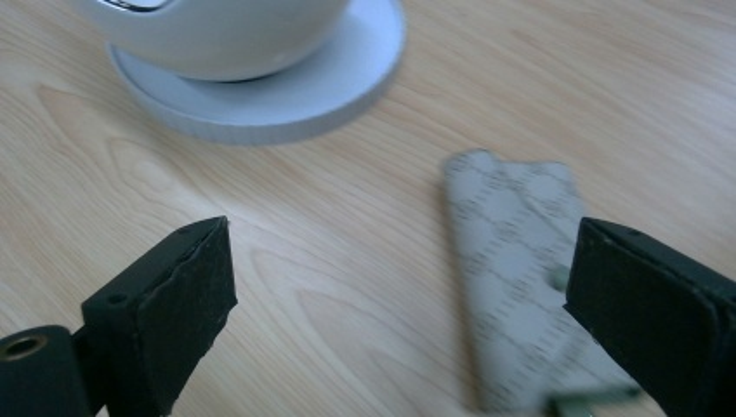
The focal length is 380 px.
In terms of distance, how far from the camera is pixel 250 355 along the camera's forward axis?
0.480ft

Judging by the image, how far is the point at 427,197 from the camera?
7.36 inches

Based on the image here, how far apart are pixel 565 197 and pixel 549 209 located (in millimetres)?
13

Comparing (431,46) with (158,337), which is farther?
(431,46)

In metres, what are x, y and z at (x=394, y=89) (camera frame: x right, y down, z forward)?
(0.016, -0.069, 0.219)

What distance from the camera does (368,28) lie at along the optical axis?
0.224m

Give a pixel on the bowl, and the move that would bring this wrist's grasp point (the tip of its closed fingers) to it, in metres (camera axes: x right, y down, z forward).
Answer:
(217, 35), offset (-0.064, -0.071, 0.027)

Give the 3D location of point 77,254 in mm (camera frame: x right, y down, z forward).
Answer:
(-124, 20, 160)

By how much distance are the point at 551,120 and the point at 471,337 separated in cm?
13.7

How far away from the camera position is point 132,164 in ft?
0.600

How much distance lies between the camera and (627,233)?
79 mm

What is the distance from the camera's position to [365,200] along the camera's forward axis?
18.3cm

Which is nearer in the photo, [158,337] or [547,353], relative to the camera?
[158,337]

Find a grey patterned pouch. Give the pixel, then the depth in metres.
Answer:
(521,261), 0.147 metres

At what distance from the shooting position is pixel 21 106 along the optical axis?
0.194 meters

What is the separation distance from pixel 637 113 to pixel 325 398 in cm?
23.7

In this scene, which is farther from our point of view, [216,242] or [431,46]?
[431,46]

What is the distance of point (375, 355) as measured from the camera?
150 millimetres

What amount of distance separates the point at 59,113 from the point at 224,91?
0.284ft
